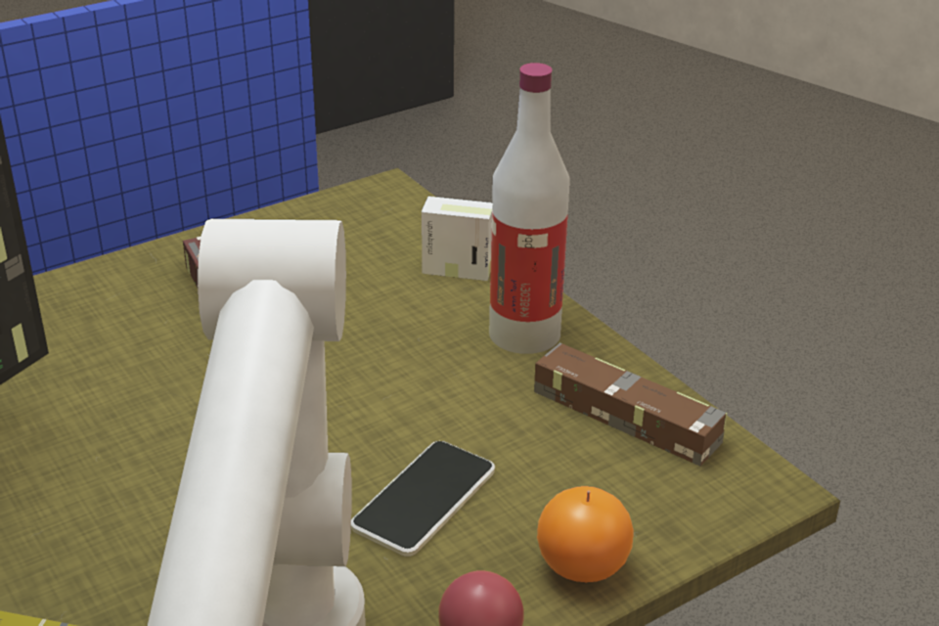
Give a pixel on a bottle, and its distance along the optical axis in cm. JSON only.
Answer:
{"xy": [529, 226], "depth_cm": 129.3}

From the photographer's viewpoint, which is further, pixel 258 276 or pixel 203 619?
pixel 258 276

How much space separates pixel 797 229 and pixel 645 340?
0.564 meters

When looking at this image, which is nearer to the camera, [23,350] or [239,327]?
[239,327]

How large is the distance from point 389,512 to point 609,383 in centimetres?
25.7

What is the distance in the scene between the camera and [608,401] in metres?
1.265

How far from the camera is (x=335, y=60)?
3118 millimetres

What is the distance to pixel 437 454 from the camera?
1.230 metres

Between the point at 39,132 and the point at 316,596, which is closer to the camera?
the point at 316,596

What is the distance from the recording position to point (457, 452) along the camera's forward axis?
48.51 inches

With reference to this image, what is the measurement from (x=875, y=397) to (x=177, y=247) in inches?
53.20

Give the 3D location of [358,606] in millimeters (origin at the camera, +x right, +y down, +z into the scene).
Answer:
(-87, 230, 1035)

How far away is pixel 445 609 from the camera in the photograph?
101.4 centimetres

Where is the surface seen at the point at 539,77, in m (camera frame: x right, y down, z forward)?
(0.065, -0.219, 1.231)

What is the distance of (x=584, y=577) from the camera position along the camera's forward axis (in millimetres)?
1078

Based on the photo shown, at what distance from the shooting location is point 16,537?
1.144m

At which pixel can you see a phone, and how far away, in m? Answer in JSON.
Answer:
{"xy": [423, 498], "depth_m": 1.179}

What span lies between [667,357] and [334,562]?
5.096 ft

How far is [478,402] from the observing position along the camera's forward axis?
1.309 m
